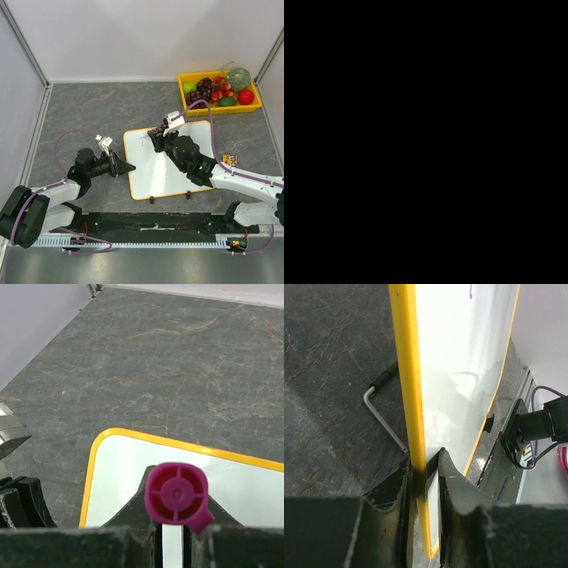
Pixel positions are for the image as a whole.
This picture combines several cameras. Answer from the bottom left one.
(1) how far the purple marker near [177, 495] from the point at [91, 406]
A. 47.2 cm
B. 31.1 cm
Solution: A. 47.2 cm
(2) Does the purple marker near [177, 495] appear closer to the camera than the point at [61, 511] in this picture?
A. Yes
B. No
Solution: A. Yes
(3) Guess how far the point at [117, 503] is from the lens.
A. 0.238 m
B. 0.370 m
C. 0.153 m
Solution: A. 0.238 m
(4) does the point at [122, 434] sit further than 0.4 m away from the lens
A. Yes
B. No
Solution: B. No
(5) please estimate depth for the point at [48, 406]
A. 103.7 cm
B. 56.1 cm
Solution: B. 56.1 cm
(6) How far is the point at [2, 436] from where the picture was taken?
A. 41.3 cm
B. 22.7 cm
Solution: B. 22.7 cm
